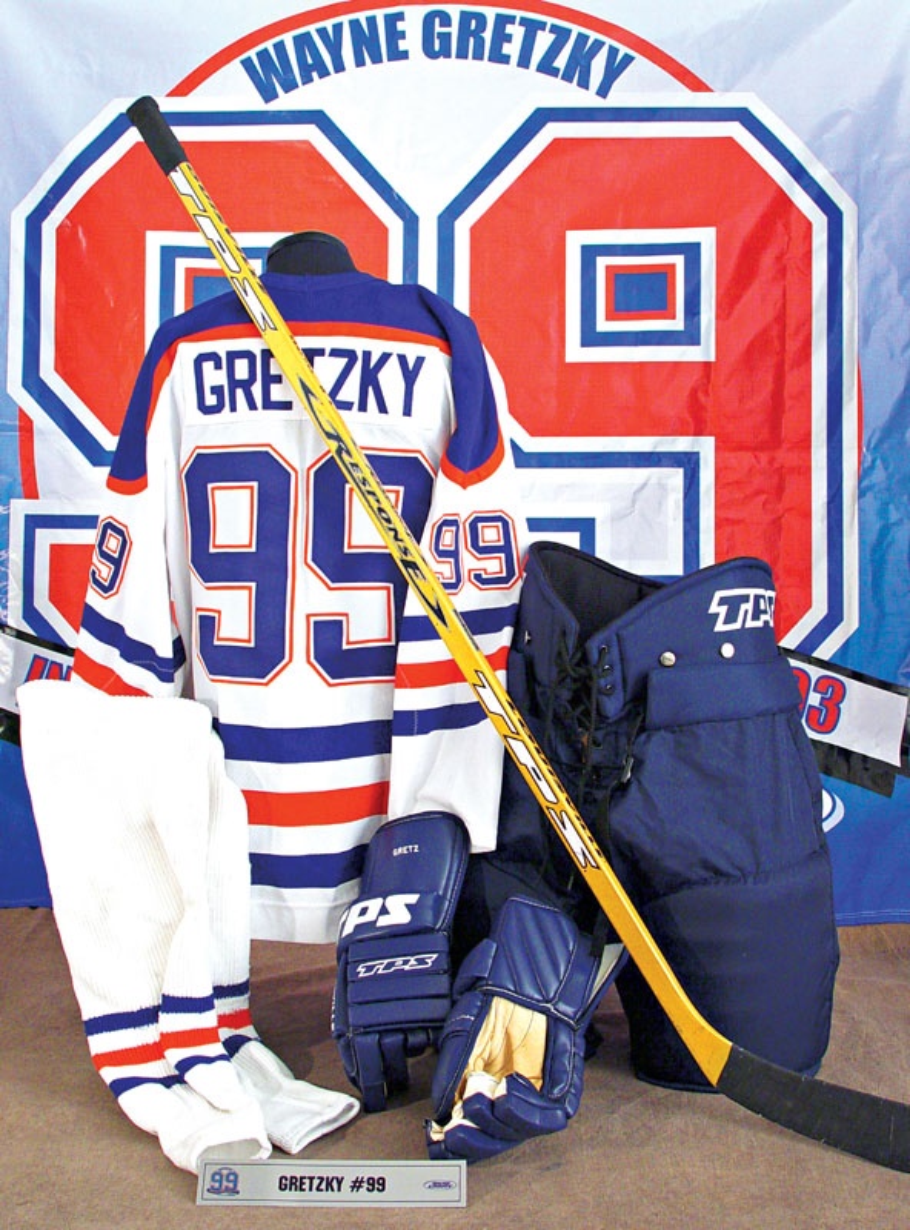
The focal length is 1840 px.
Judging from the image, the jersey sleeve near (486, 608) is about 0.60 metres long.
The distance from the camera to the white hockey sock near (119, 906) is 2.06 metres.
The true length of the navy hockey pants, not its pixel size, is 0.58 metres.
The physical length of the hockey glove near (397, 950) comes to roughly 0.33 metres.
